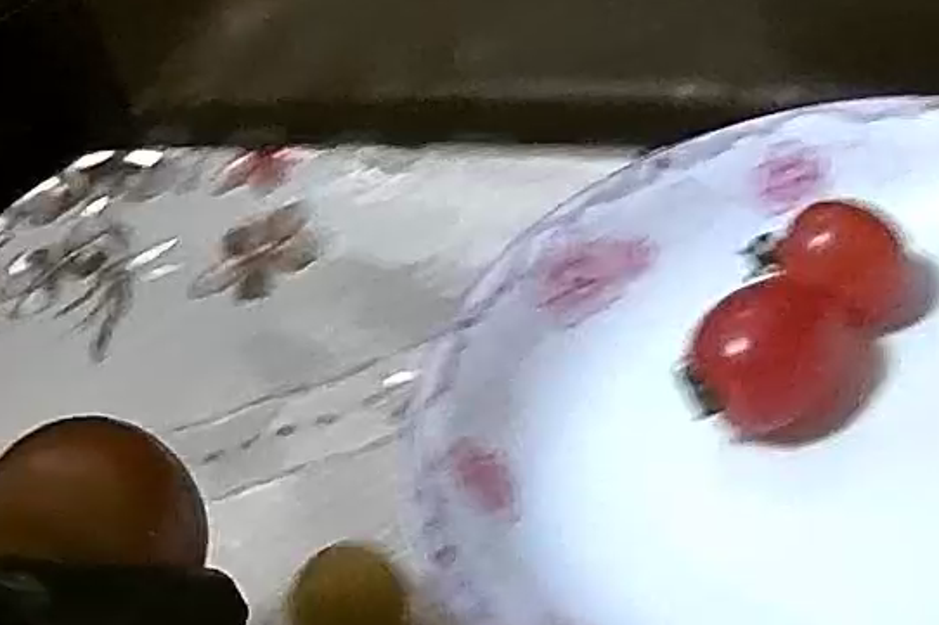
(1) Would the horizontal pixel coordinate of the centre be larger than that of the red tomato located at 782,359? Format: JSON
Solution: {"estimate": "no"}
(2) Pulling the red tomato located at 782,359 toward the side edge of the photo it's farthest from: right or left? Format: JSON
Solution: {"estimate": "left"}
